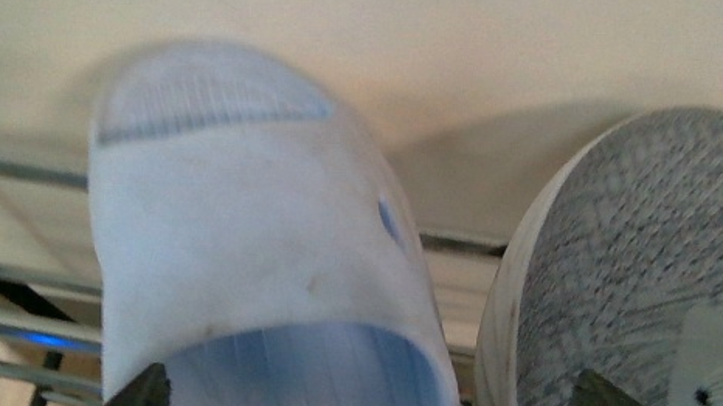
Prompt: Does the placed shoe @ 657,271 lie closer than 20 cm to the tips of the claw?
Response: Yes.

